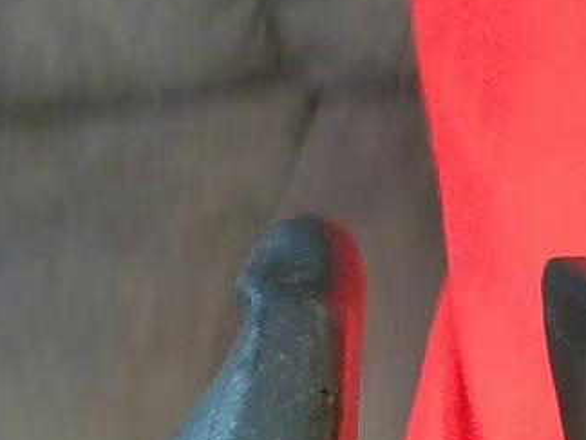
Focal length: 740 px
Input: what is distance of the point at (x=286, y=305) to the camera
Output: That's 2.9 inches.
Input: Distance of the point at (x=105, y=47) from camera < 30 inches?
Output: Yes.
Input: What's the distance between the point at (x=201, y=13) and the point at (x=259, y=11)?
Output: It's about 1.8 inches.
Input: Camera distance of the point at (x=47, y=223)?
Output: The camera is 23.2 inches from the point at (x=47, y=223).
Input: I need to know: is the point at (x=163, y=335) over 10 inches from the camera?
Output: Yes.
